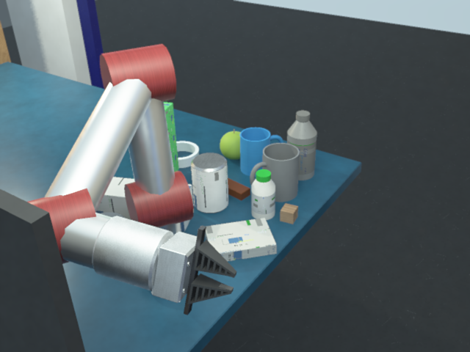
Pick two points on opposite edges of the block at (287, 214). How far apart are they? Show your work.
Actual span ≈ 3.7 cm
Opposite edges: (286, 222), (291, 204)
Span in pixels = √((291 − 286)² + (222 − 204)²) = 19 px
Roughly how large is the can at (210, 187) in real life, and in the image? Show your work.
Actual span ≈ 12.4 cm
Opposite edges: (208, 153), (212, 212)
Span in pixels = √((212 − 208)² + (212 − 153)²) = 59 px
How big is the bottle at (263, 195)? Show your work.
Actual span ≈ 10.0 cm
Opposite edges: (263, 169), (263, 217)
Span in pixels = 217 − 169 = 48 px
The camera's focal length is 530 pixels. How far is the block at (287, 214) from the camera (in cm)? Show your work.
Depth = focal length × actual span ÷ span in pixels = 530 × 3.7 ÷ 19 = 103.2 cm
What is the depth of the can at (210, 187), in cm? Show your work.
Depth = focal length × actual span ÷ span in pixels = 530 × 12.4 ÷ 59 = 111.4 cm
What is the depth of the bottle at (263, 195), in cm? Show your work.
Depth = focal length × actual span ÷ span in pixels = 530 × 10.0 ÷ 48 = 110.4 cm
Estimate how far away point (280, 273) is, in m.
2.259
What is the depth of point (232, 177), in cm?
123.5
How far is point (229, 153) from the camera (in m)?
1.272
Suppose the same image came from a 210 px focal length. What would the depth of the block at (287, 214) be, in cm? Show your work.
Depth = focal length × actual span ÷ span in pixels = 210 × 3.7 ÷ 19 = 40.9 cm
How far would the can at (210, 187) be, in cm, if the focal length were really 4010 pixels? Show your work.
Depth = focal length × actual span ÷ span in pixels = 4010 × 12.4 ÷ 59 = 842.8 cm
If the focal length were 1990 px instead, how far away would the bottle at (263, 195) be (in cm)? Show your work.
Depth = focal length × actual span ÷ span in pixels = 1990 × 10.0 ÷ 48 = 414.6 cm
